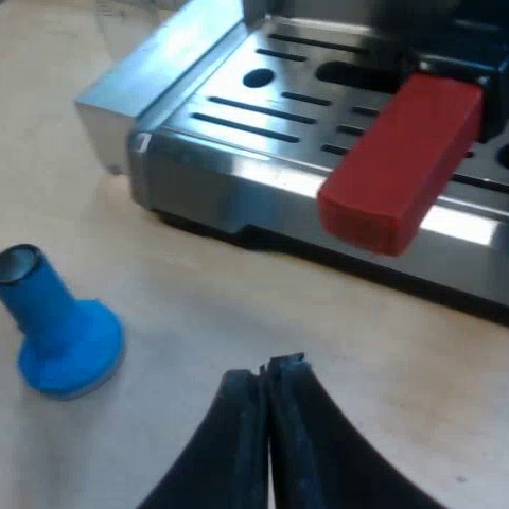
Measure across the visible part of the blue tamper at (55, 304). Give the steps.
Physical size ≈ 7.2 cm
Endpoints: (34, 246), (86, 390)
Apparent size = sqrt((86 - 34)^2 + (390 - 246)^2) = 153 px
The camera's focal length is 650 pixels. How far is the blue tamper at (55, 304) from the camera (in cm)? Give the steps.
Distance from the camera = focal length * physical size / apparent size = 650 * 7.2 / 153 = 30.6 cm
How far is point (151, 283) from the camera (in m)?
0.349
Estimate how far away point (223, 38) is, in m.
0.406
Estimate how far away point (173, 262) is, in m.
0.356
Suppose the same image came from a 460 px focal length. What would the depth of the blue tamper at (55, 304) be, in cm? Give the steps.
Distance from the camera = focal length * physical size / apparent size = 460 * 7.2 / 153 = 21.6 cm
